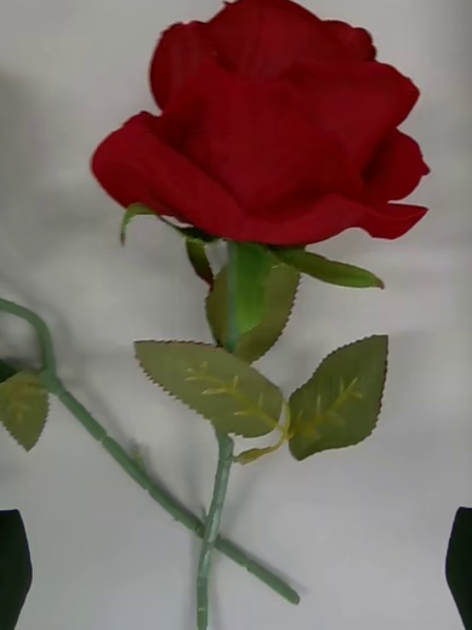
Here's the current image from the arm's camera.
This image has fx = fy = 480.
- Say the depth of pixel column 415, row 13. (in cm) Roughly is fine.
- 15 centimetres.
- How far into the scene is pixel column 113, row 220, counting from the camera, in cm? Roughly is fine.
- 18 centimetres.
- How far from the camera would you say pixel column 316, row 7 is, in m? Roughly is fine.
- 0.15 metres.
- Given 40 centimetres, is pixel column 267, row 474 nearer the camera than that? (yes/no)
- Yes.
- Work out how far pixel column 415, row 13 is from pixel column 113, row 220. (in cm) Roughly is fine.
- 13 centimetres.
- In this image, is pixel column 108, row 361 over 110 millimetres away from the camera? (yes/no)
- Yes.
